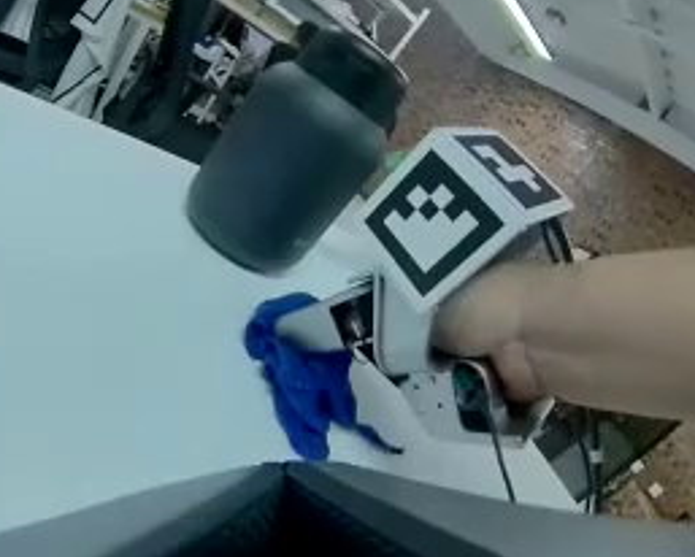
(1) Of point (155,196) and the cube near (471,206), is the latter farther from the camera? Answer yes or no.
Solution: No
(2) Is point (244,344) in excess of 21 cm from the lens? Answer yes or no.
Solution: Yes
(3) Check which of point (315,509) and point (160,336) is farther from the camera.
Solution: Point (160,336)
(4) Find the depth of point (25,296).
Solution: Around 17.3 cm
